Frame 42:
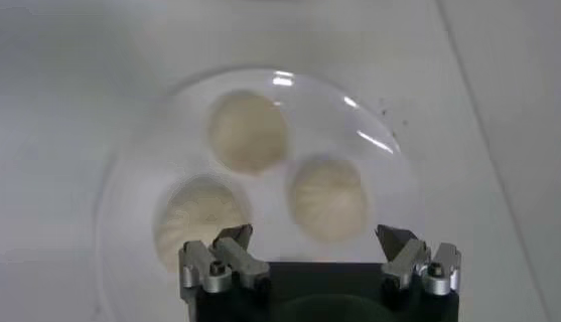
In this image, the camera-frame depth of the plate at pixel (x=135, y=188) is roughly 0.295 meters.
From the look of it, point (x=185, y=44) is 0.352 meters from the camera.
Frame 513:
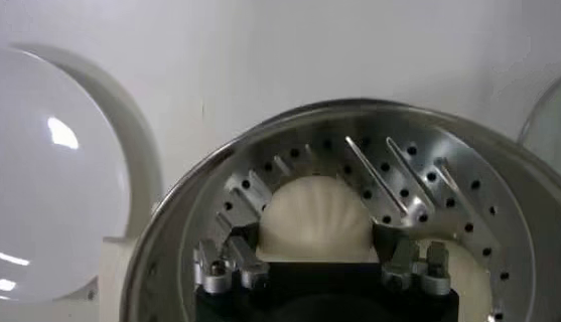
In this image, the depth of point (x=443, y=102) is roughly 0.365 meters.
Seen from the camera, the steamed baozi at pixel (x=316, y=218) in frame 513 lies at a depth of 0.225 meters.
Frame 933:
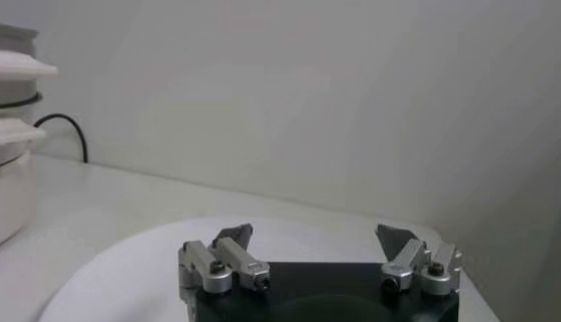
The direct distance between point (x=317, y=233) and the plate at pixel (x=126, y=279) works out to 0.242 meters.
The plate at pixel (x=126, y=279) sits 0.314 meters from the camera.
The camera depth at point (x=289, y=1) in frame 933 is 0.519 meters.
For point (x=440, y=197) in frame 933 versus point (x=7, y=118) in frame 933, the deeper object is point (x=440, y=197) in frame 933.
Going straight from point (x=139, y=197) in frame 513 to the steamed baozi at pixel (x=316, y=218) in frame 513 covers 0.288 meters.
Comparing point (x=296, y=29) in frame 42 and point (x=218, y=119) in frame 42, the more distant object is point (x=296, y=29) in frame 42.
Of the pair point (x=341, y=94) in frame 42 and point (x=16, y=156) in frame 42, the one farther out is point (x=341, y=94) in frame 42.
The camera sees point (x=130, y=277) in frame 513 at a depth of 0.205 meters.
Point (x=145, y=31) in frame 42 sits 0.347 meters from the camera.
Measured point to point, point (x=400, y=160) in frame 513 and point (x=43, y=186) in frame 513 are 0.438 meters apart.
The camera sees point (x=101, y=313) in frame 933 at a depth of 0.273 meters.
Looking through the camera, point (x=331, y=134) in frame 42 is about 0.354 meters away.
